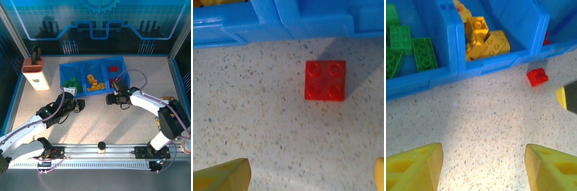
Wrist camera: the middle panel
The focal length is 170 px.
<question>Operator question: how far should I jog the arm left/right and up/down to center on the single red lego near (325, 80)? Use a full sentence.</question>
<answer>Centering the claw on the single red lego near (325, 80) means moving it 1 cm right and 3 cm up.</answer>
<question>Does the TCP fall short of the single red lego near (325, 80) after 4 cm along its heading?</question>
<answer>Yes.</answer>
